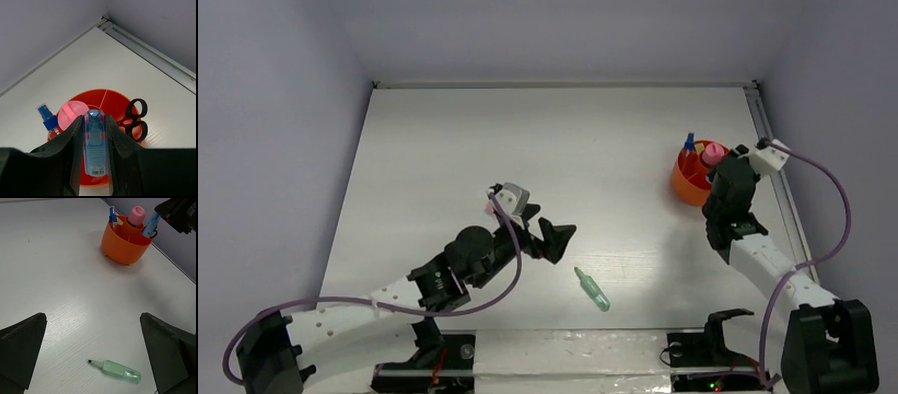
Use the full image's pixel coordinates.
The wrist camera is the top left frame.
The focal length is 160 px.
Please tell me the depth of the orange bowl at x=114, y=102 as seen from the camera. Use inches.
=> ~10.1 inches
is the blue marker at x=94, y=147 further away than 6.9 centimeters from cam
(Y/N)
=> Y
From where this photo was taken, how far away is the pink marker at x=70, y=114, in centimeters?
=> ~18.4 centimeters
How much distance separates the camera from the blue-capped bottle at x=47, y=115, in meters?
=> ~0.240 meters
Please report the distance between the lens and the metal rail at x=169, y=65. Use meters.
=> ~0.378 meters
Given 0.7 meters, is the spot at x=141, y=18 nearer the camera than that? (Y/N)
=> Y
